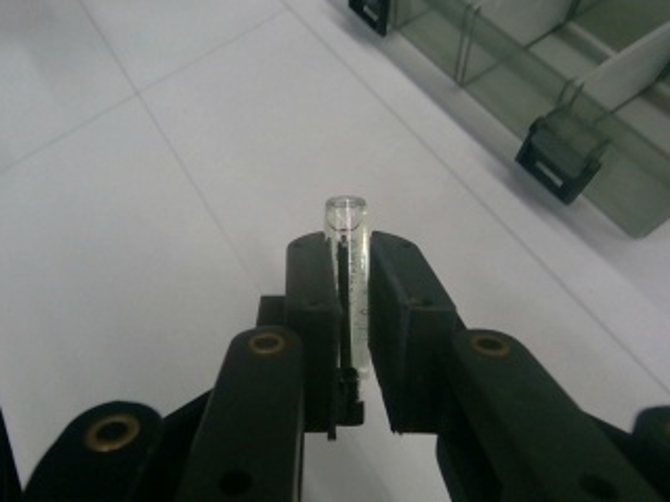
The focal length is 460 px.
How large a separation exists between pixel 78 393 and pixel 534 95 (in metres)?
0.202

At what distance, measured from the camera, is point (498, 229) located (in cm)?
18.0

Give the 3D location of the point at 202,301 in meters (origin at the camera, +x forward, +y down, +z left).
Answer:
(0.179, 0.020, 0.053)

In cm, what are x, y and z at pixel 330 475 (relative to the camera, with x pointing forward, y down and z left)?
(15.1, 7.4, 0.2)

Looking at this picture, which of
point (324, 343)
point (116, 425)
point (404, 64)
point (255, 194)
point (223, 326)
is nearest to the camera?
point (116, 425)

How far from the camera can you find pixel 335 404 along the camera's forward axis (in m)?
0.079

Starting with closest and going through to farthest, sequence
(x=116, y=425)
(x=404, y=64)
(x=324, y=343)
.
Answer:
(x=116, y=425) → (x=324, y=343) → (x=404, y=64)

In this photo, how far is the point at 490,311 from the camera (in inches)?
6.60

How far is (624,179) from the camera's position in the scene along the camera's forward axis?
0.155 m

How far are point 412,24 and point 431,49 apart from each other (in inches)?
0.55

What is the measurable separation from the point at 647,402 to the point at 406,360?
120 millimetres

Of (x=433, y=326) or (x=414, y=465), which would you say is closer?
(x=433, y=326)

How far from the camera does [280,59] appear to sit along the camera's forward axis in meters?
0.227

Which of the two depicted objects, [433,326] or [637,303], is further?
[637,303]

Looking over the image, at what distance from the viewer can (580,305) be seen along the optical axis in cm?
16.6

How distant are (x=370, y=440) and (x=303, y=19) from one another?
0.670 ft

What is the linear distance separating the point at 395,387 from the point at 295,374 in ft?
0.074

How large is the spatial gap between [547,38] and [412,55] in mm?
60

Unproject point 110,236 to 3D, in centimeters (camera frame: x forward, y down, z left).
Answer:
(19.4, -0.6, 9.9)

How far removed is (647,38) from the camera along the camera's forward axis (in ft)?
0.511

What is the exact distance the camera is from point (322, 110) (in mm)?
212

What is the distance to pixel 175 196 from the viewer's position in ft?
0.657

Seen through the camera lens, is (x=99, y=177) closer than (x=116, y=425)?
No
